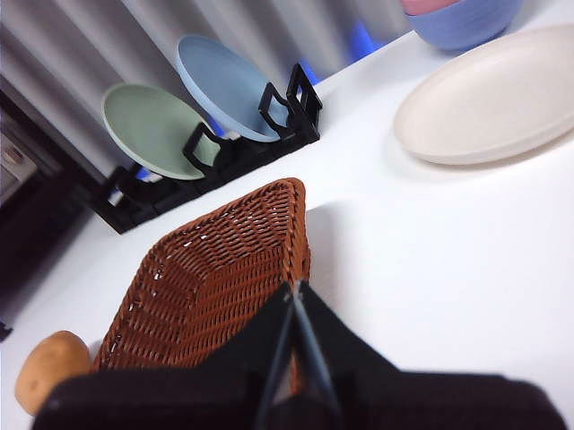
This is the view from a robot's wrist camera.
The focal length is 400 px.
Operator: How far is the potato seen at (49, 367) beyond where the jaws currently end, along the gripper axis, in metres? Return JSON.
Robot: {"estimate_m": 0.204}
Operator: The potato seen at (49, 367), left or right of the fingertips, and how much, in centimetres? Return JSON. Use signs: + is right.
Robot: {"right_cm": -23.4}
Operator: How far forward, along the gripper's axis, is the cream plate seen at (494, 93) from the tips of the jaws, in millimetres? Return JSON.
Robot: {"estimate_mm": 334}
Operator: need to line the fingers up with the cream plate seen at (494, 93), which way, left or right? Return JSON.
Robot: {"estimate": "right"}
